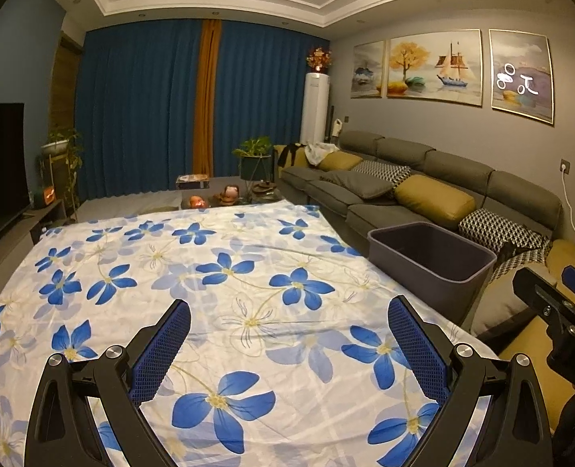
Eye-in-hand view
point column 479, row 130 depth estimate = 4.7 feet
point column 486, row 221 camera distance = 3.8 feet
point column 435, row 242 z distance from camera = 1.8 feet
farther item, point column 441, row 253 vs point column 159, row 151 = point column 159, row 151
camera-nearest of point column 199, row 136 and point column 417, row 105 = point column 417, row 105
